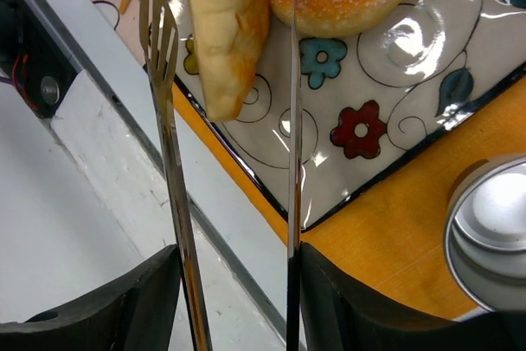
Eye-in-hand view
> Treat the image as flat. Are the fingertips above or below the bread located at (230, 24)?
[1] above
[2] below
[2]
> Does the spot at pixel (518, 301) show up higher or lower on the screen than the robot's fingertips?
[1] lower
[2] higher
[1]
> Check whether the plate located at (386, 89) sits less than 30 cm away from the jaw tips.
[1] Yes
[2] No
[1]
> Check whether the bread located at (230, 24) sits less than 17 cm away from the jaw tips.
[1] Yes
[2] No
[1]
